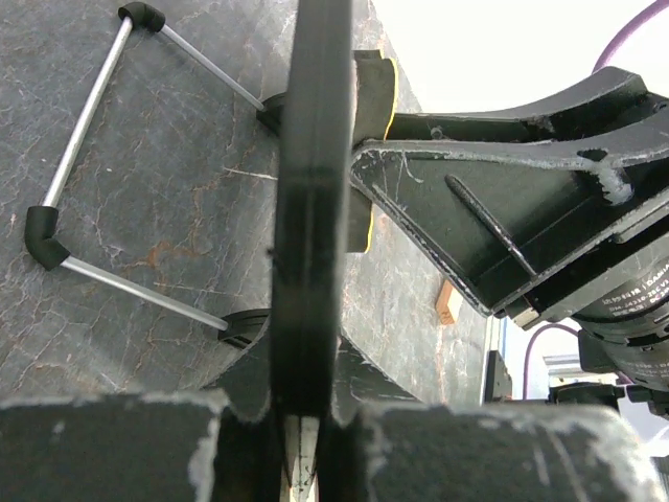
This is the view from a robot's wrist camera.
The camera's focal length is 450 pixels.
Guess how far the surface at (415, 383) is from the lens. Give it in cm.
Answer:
42.1
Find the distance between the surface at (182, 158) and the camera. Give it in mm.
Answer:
245
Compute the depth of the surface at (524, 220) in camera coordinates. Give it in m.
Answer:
0.165
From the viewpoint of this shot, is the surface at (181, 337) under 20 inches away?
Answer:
Yes.
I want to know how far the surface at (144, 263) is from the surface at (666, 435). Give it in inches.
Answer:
18.9
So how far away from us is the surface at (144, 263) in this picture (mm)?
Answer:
211
